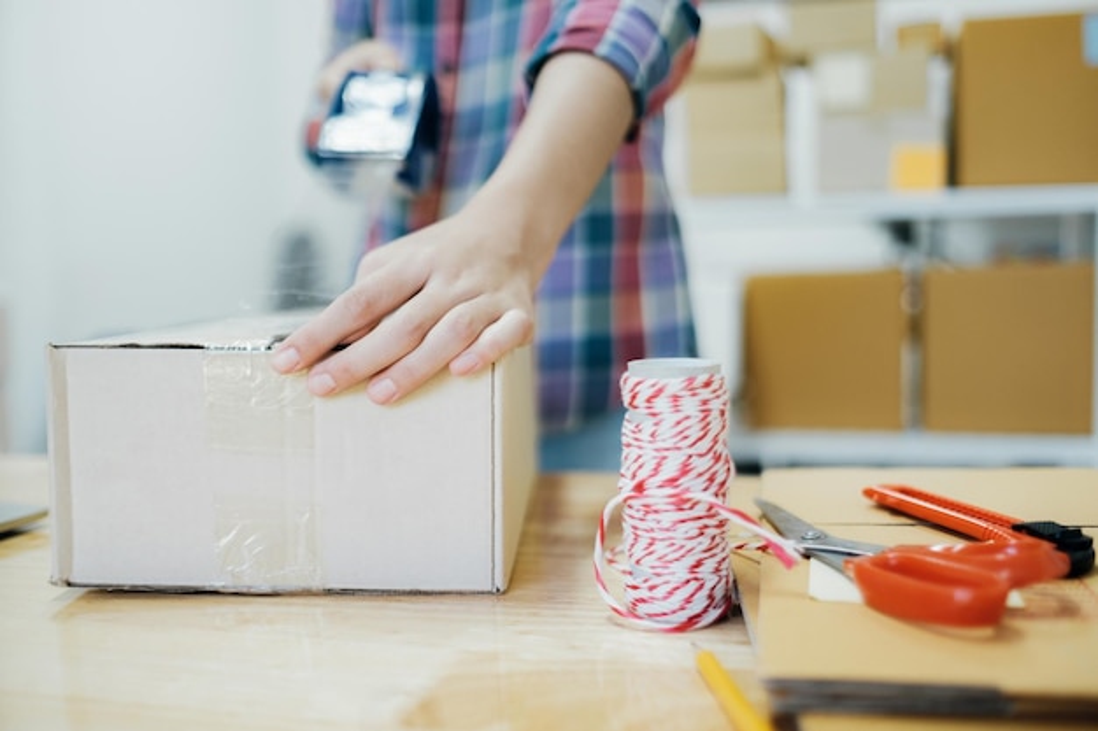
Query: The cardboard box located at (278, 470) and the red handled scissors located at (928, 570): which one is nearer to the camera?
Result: It looks like the red handled scissors is nearer.
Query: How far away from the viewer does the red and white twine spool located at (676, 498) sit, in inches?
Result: 23.8 inches from the camera.
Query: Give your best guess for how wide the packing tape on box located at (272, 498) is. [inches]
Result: The packing tape on box located at (272, 498): about 1.6 inches.
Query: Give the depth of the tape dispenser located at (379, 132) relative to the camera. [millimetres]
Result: Looks like 908 millimetres.
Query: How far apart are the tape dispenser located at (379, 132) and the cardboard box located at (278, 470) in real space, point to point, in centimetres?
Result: Roughly 31.9 centimetres.
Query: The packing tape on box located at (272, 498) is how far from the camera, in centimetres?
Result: Approximately 65.5 centimetres.
